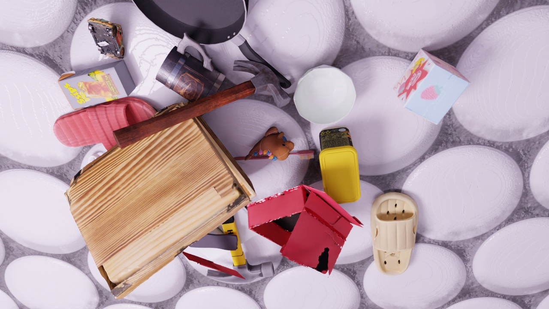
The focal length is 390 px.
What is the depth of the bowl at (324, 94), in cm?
76.0
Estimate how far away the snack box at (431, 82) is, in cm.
72.7
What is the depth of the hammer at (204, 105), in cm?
67.4
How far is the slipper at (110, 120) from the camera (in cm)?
82.9
